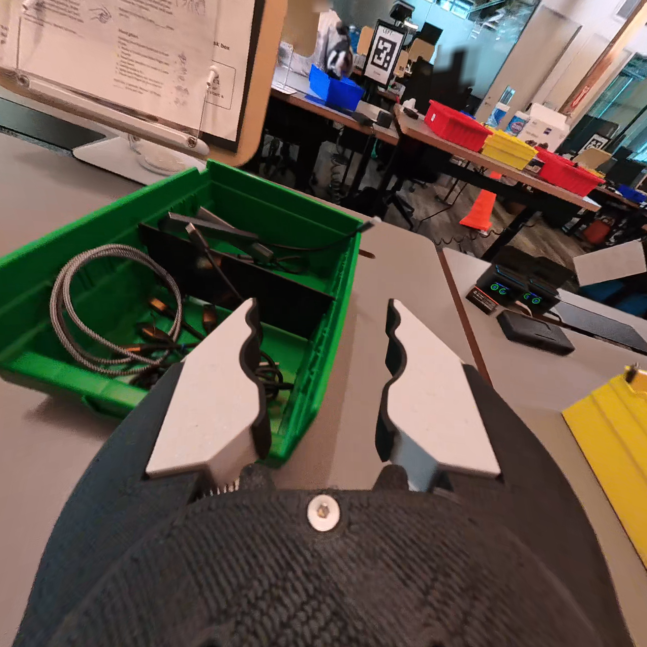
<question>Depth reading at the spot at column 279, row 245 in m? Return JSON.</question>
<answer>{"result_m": 0.37}</answer>
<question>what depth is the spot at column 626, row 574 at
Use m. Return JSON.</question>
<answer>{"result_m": 0.26}</answer>
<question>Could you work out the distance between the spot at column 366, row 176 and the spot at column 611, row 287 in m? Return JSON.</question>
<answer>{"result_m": 2.58}</answer>
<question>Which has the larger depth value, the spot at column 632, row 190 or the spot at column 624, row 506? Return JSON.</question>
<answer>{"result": "spot at column 632, row 190"}</answer>
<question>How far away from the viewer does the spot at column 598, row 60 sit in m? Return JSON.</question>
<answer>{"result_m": 4.46}</answer>
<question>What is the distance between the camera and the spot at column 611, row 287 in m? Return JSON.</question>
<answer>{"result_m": 2.45}</answer>
